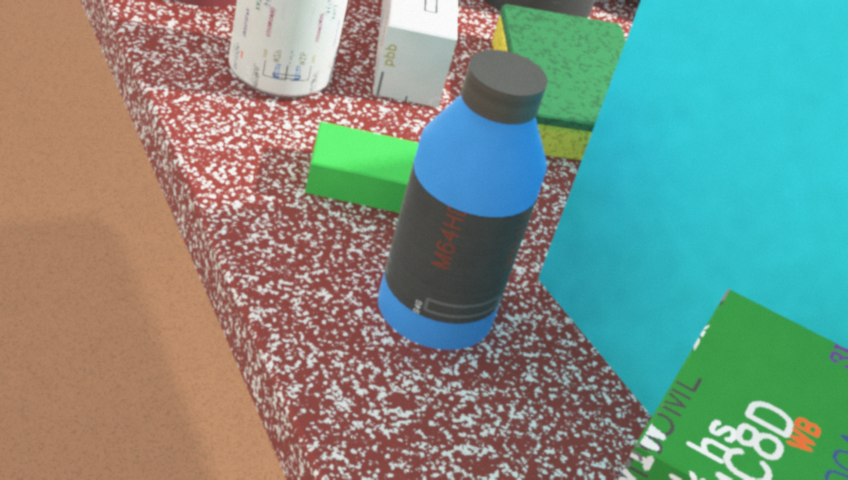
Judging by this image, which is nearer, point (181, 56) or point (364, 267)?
point (364, 267)

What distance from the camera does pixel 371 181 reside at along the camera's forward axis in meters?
0.58

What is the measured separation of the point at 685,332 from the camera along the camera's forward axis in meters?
0.50

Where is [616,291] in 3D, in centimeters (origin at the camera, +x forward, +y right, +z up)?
(53.3, 8.0, -2.1)

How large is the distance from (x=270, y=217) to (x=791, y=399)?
287 mm

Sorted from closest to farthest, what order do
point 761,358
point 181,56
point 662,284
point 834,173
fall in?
point 761,358, point 834,173, point 662,284, point 181,56

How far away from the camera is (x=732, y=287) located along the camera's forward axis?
0.47 metres

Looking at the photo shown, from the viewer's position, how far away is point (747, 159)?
0.46 m

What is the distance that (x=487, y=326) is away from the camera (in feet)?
1.76

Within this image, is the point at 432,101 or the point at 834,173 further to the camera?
the point at 432,101

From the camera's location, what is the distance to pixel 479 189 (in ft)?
1.57

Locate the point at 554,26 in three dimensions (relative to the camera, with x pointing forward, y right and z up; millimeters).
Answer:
(712, 72, 118)

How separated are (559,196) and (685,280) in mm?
146

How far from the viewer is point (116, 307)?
1670 millimetres

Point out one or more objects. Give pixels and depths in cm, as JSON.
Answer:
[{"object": "block", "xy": [360, 167], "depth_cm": 58.3}]

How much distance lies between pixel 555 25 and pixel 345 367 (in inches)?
11.22

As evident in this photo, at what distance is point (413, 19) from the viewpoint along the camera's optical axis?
64.7 centimetres

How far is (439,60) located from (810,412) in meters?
0.35
